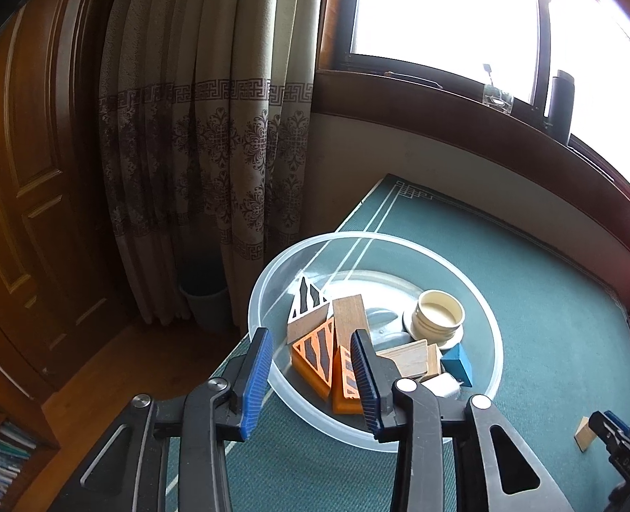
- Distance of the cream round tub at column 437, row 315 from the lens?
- 21.4 centimeters
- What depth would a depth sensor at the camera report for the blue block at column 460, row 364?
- 16.5 centimeters
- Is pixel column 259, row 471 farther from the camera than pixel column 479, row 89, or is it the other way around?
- Pixel column 479, row 89
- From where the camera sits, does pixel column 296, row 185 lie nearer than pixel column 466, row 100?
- Nope
